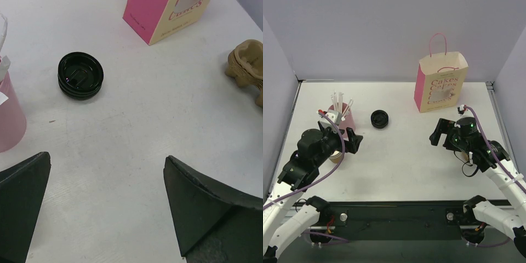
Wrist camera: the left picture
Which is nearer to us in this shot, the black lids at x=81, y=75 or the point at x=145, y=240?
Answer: the point at x=145, y=240
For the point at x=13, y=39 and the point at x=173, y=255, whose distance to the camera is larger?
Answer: the point at x=13, y=39
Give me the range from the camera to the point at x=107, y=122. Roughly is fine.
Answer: 440 millimetres
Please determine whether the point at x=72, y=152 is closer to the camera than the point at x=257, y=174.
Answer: yes
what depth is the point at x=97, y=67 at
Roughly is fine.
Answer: 437 millimetres
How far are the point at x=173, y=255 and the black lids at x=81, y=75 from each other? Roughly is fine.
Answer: 376 millimetres
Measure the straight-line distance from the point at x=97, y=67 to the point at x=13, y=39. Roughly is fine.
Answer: 206 millimetres
